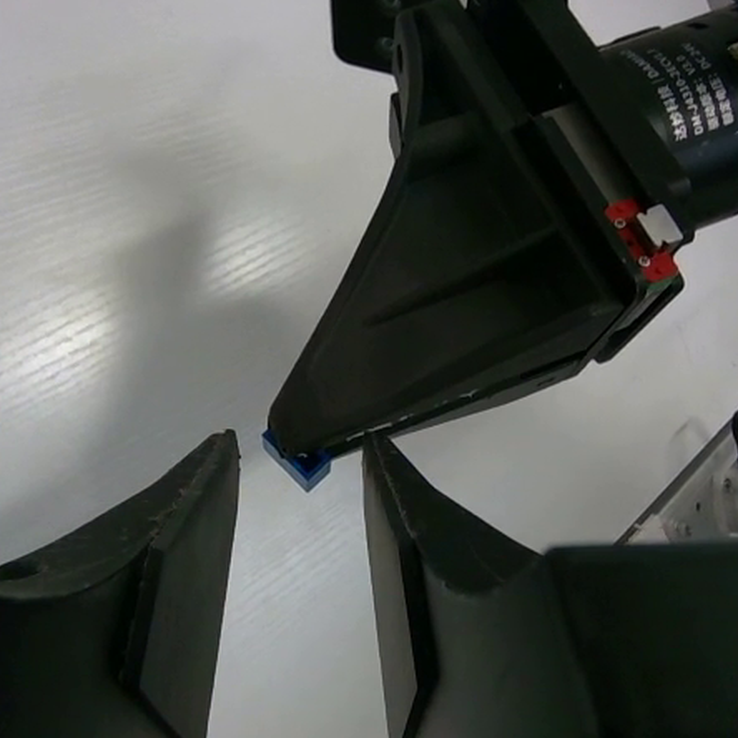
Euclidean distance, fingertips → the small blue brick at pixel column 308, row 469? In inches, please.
Estimated at 0.3 in.
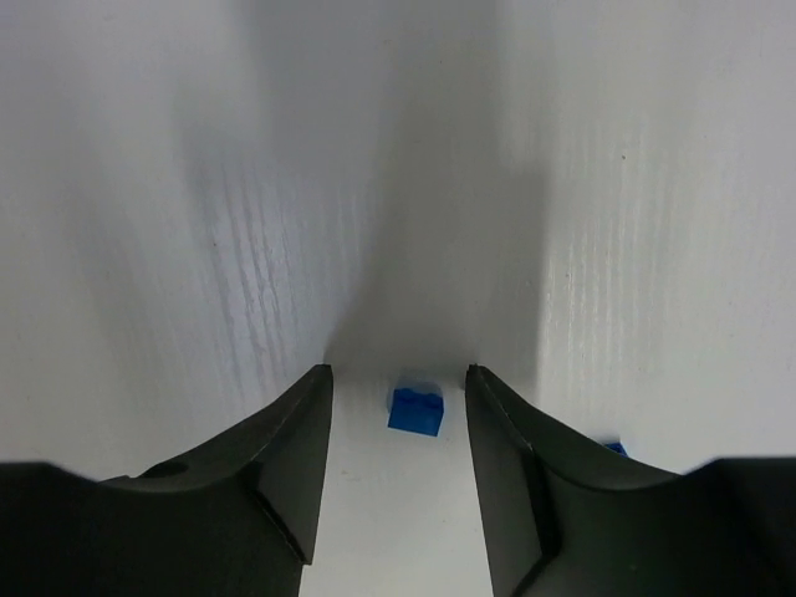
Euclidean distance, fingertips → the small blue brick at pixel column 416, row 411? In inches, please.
Estimated at 0.5 in.
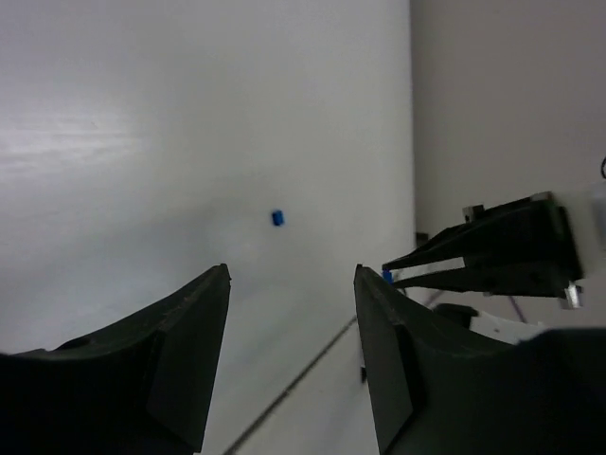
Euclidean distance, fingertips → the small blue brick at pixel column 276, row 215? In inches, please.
Estimated at 10.3 in.
